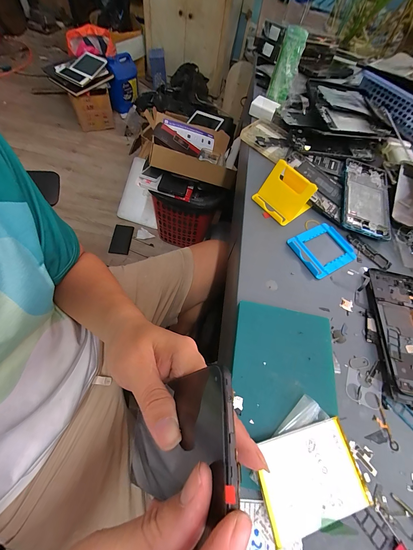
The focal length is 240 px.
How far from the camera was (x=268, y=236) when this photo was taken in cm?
35.2

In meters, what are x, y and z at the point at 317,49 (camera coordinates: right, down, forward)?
(0.266, -0.540, 0.568)

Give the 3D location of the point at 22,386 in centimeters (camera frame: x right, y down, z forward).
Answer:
(-22.0, 13.3, 28.4)

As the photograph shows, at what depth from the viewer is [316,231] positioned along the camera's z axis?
14.10 inches

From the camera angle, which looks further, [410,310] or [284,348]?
[410,310]

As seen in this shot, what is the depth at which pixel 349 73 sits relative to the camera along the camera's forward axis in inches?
22.02

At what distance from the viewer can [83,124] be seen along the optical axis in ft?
4.826

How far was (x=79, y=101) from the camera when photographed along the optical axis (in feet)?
4.500

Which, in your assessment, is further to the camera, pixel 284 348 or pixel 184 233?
pixel 184 233

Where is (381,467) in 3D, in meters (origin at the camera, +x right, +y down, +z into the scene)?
(0.168, 0.185, 0.228)

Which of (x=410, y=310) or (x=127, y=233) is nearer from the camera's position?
(x=410, y=310)

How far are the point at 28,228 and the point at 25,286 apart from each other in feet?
0.208

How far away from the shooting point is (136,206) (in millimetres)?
1212

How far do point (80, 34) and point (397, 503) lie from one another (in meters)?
2.441

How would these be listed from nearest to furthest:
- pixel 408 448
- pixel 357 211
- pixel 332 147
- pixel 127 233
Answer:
pixel 408 448 < pixel 357 211 < pixel 332 147 < pixel 127 233

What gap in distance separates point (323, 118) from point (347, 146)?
0.067 metres

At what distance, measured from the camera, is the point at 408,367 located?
272mm

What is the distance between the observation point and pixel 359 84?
540 mm

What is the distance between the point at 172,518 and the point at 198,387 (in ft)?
0.279

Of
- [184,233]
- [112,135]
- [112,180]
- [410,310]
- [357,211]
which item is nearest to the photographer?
[410,310]

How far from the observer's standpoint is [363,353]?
0.281m

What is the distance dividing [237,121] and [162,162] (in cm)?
66.2

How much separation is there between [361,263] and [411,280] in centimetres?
6.9
